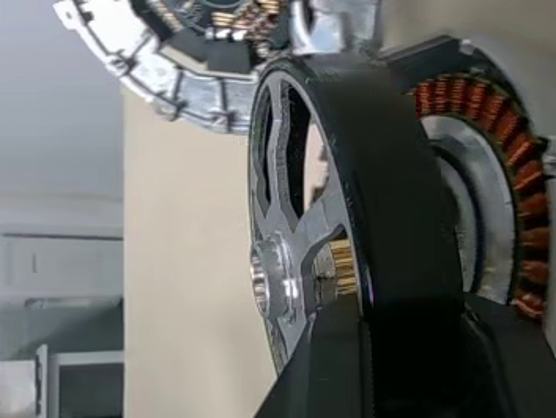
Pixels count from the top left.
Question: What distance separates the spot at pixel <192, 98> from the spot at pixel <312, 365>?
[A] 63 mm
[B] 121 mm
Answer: B

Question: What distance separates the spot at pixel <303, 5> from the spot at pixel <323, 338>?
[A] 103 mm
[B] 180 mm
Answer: A

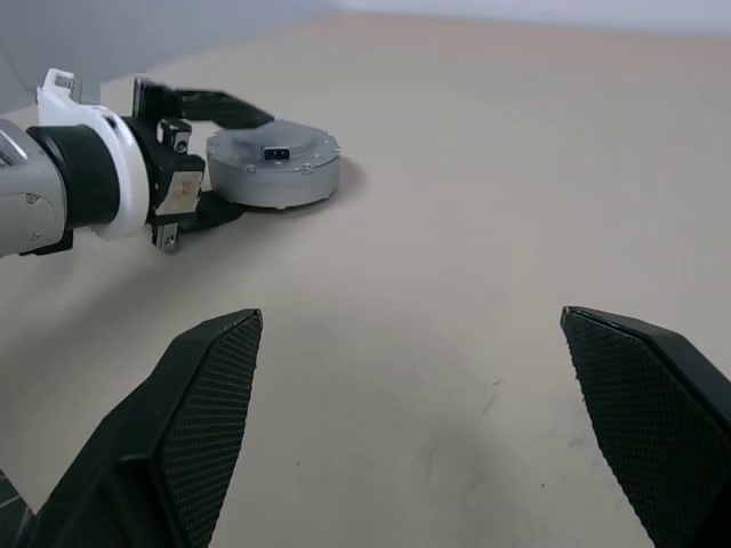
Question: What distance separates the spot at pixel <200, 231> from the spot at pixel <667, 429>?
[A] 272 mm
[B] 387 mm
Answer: A

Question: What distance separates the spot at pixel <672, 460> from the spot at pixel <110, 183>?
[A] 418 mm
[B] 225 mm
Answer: B

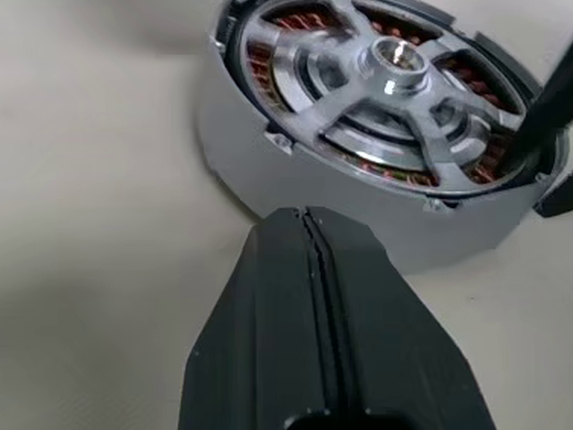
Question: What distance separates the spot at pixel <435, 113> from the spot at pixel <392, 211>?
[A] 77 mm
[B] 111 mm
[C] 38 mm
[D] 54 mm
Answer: C

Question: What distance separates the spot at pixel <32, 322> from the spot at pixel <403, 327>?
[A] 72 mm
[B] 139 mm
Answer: A

